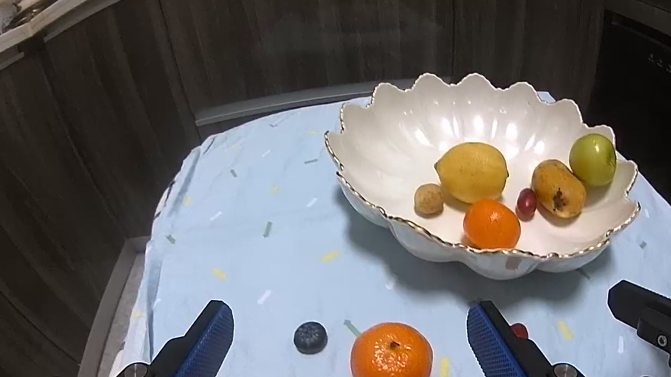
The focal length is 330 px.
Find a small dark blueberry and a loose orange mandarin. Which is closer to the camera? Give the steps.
Small dark blueberry: pixel (309, 337), depth ≈ 19.9 cm
Loose orange mandarin: pixel (391, 361), depth ≈ 16.1 cm
Comparison: 16.1 < 19.9
Closer: loose orange mandarin
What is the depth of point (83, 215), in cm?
67.6
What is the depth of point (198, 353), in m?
0.08
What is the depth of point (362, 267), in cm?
25.1
